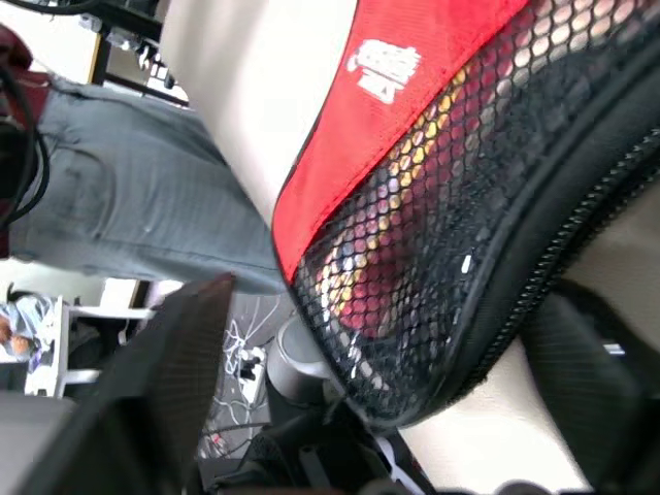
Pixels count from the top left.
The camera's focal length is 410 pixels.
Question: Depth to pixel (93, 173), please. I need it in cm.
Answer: 47.1

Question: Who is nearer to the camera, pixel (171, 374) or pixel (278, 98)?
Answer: pixel (171, 374)

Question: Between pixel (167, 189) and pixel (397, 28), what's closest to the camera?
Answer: pixel (397, 28)

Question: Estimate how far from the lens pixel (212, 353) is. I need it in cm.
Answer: 8.7

